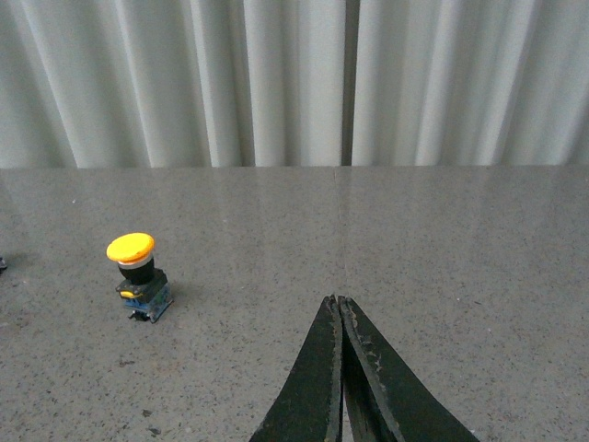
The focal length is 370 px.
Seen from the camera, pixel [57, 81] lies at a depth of 61 cm.
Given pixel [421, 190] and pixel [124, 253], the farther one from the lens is pixel [421, 190].
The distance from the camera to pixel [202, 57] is 59 cm.
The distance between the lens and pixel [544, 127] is 65 cm.
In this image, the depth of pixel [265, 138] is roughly 66 cm.
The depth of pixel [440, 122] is 64 cm.
